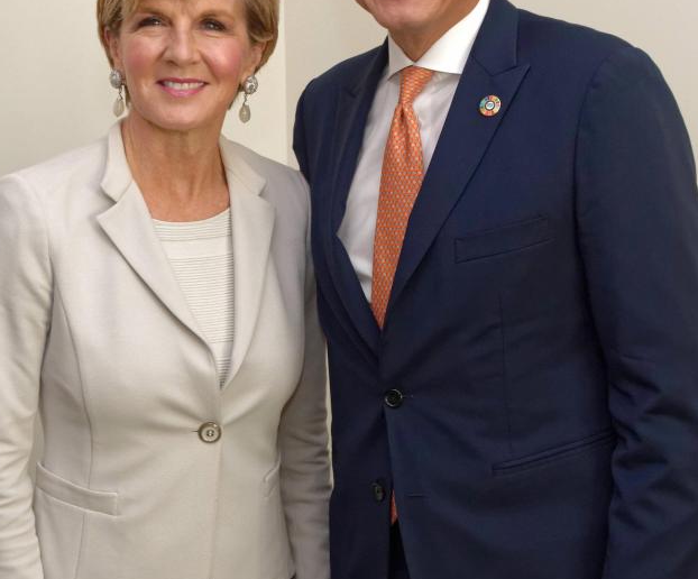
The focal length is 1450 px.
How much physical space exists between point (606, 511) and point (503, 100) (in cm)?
48

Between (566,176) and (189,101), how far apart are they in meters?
0.48

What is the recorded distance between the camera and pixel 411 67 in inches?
69.2

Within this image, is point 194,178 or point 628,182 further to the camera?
point 194,178

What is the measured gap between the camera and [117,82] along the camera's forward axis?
1.86 meters

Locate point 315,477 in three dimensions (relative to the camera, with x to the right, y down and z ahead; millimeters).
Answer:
(-44, 251, 1943)

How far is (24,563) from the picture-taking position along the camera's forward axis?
170 cm

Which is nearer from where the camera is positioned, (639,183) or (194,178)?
(639,183)

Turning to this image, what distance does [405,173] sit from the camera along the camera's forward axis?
5.56ft

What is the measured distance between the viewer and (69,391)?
1.71 m

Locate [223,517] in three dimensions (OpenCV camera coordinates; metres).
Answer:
(-0.15, 0.28, 1.78)

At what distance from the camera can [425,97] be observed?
69.0 inches

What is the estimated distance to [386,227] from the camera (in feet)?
5.56

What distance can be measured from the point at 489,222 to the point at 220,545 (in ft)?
1.73

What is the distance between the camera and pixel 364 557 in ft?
5.70

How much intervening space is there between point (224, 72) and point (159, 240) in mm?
221

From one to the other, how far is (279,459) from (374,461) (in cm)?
22

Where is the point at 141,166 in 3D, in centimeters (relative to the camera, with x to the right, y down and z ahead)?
(-26, -15, 180)

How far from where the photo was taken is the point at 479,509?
1.66 metres

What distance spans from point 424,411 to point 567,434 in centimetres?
16
